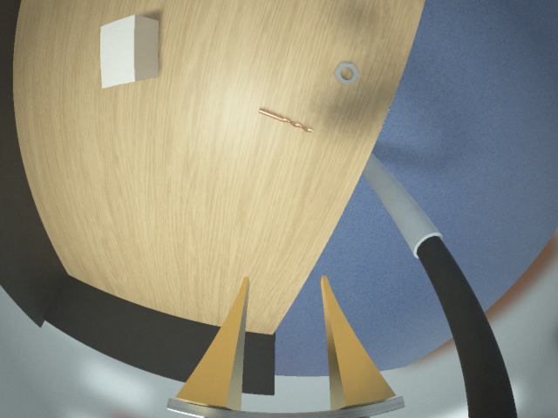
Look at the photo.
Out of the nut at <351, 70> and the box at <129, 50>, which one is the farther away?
the nut

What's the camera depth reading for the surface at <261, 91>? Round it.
around 31 cm

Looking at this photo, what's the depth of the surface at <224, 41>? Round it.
around 26 cm

